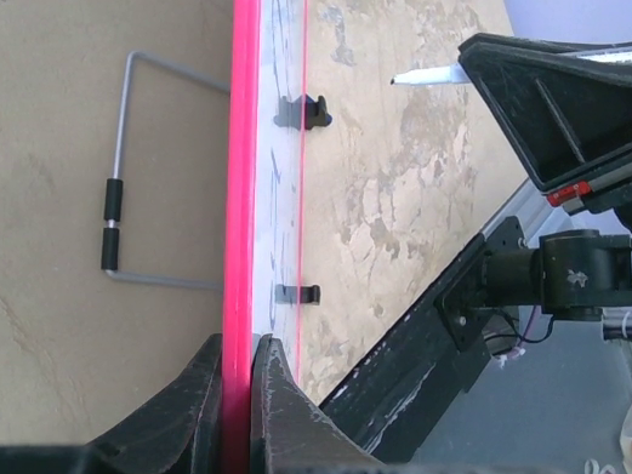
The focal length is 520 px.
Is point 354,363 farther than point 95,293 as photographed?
Yes

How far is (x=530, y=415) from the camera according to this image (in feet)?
2.175

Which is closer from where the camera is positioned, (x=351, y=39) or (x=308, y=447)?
(x=308, y=447)

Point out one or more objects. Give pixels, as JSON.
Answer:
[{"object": "wire stand", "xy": [113, 198]}]

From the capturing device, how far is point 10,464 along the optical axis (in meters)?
0.032

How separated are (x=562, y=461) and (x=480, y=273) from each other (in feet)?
1.043

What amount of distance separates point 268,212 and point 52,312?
0.712ft

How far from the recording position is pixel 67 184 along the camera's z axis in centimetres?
30.6

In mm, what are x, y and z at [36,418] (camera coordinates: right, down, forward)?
(-160, 104, 280)

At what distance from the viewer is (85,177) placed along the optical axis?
0.314m

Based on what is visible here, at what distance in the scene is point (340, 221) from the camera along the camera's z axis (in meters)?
0.470

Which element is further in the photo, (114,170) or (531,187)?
(531,187)

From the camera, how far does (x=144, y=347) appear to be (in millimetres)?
330

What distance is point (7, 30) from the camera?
291 millimetres

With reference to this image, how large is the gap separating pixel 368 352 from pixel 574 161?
26.5 cm

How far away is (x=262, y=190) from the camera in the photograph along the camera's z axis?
0.121m

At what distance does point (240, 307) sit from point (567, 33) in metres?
0.755

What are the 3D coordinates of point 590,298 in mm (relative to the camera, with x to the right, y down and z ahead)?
(250, 57, 498)
